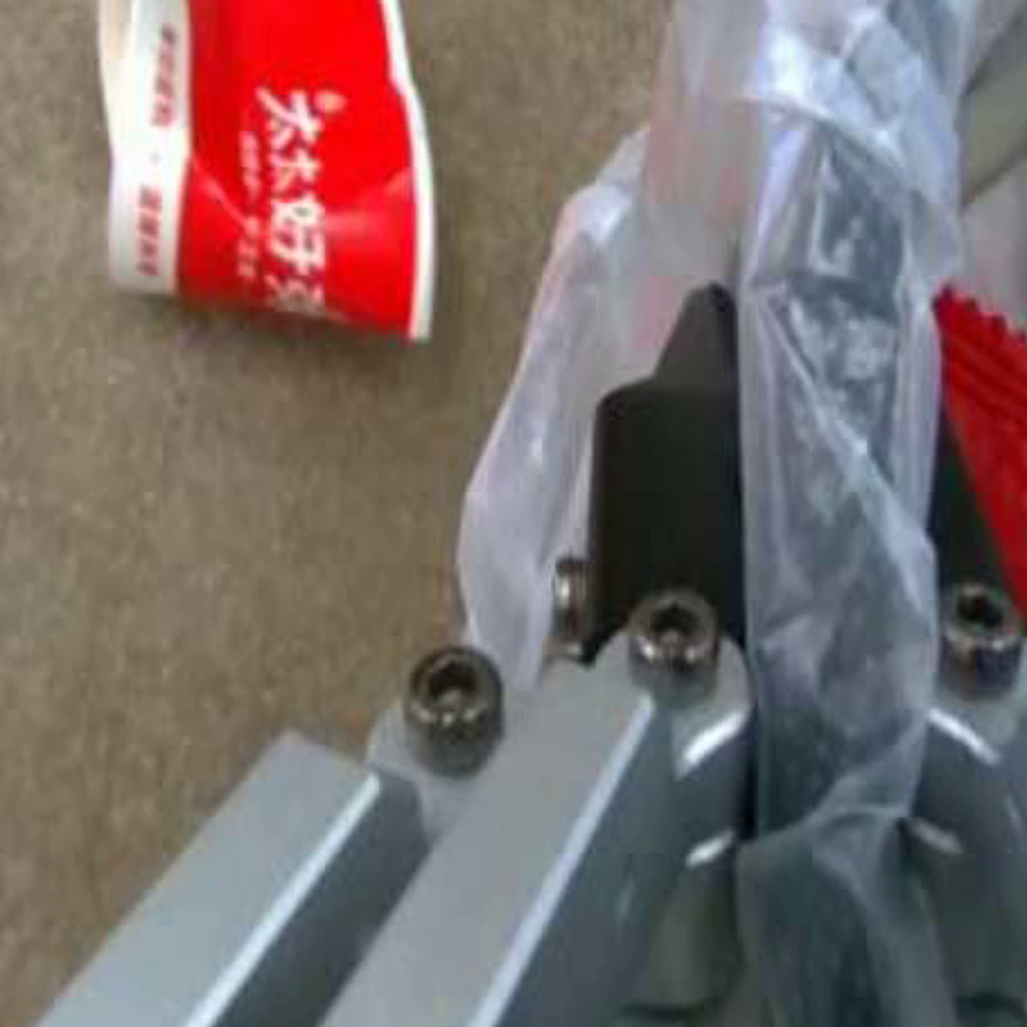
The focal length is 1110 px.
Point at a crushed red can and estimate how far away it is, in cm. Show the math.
Pixel: (269, 188)
Endpoints: (112, 152), (426, 137)
Apparent size = sqrt((426 - 112)^2 + (152 - 137)^2) = 314 px
Real size: about 10.1 cm
Distance = focal length * real size / apparent size = 1110 * 10.1 / 314 = 35.7 cm
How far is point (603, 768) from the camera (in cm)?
8.1
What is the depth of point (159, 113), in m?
0.347
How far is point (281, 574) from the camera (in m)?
0.381
